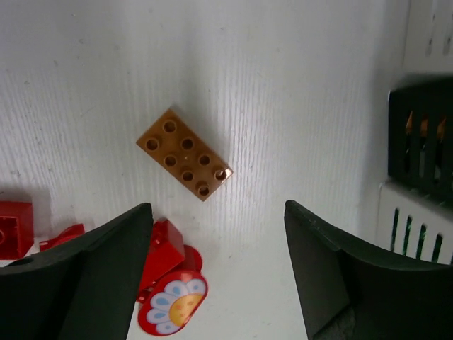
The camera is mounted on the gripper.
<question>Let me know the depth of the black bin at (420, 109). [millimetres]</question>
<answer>Measured from the camera, the black bin at (420, 109) is 194 millimetres away.</answer>
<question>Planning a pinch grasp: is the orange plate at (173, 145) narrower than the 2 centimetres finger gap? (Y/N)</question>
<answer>N</answer>
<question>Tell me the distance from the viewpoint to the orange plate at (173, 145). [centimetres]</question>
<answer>Measured from the camera, the orange plate at (173, 145) is 18.5 centimetres away.</answer>
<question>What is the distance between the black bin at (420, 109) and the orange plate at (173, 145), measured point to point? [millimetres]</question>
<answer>Between the black bin at (420, 109) and the orange plate at (173, 145), the distance is 173 millimetres.</answer>
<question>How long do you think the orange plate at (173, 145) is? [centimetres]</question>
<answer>The maximum extent of the orange plate at (173, 145) is roughly 6.2 centimetres.</answer>
